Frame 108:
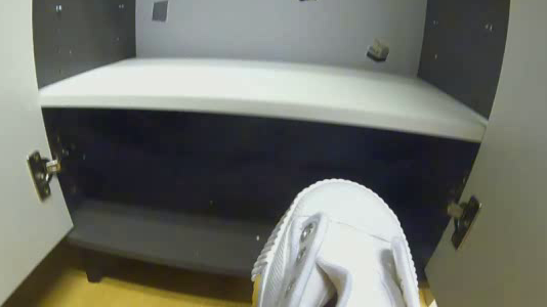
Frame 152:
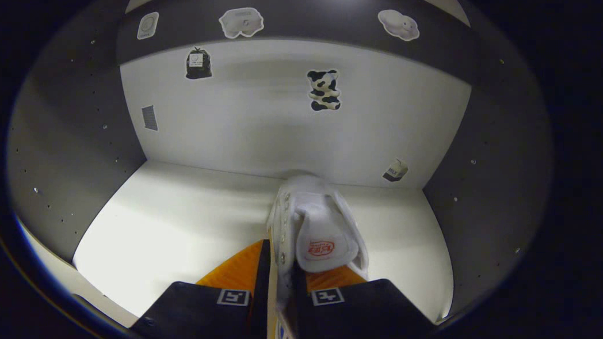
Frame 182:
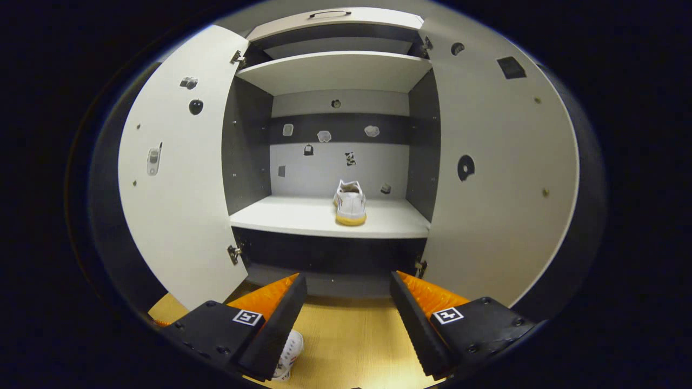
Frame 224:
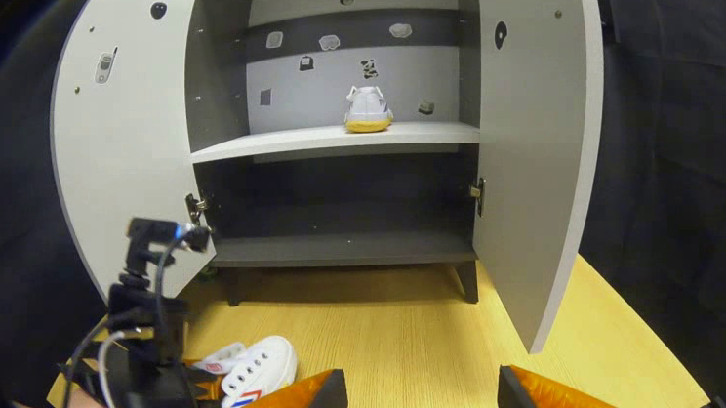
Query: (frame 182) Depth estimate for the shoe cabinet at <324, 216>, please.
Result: 39 cm
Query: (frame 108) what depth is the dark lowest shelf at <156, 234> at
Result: 37 cm
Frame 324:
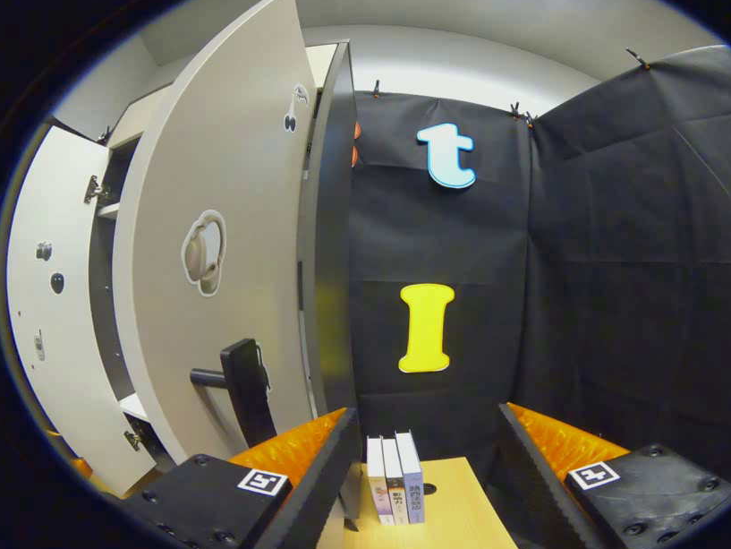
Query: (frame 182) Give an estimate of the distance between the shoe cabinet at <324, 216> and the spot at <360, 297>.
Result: 24 cm
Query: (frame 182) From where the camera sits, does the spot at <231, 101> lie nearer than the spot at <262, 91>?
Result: yes
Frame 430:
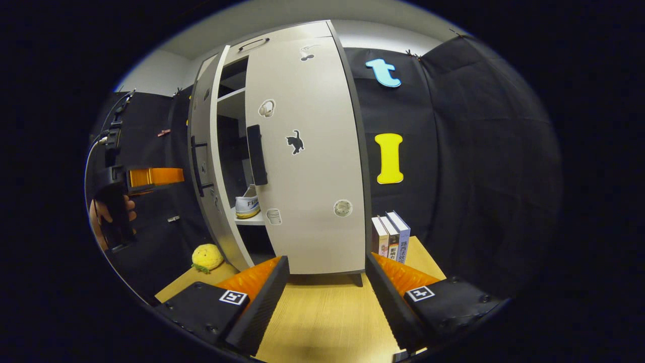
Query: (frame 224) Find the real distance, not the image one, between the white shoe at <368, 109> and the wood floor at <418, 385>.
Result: 43 cm
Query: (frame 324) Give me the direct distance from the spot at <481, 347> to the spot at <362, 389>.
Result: 40 cm
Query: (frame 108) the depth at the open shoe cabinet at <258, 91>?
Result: 30 cm
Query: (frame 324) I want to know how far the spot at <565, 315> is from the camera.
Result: 64 cm
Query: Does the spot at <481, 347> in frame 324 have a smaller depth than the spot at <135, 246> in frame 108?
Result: no
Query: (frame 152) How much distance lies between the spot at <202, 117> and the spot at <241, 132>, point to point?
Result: 6 cm
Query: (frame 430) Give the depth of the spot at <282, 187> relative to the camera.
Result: 35 cm
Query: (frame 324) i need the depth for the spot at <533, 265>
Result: 80 cm
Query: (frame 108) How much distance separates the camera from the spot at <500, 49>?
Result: 24 cm
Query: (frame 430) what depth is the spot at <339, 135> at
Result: 32 cm
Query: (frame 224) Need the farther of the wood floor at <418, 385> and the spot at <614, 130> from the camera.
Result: the spot at <614, 130>
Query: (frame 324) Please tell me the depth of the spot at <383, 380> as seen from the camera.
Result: 80 cm
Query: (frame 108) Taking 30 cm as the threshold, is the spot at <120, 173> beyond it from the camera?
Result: yes
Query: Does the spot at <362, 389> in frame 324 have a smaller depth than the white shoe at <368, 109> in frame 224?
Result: no
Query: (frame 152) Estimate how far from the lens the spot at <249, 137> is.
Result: 21 cm
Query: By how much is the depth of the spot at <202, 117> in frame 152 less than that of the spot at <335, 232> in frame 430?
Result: 18 cm
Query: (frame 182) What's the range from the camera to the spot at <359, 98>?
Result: 50 cm
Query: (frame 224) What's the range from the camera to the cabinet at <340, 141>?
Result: 42 cm
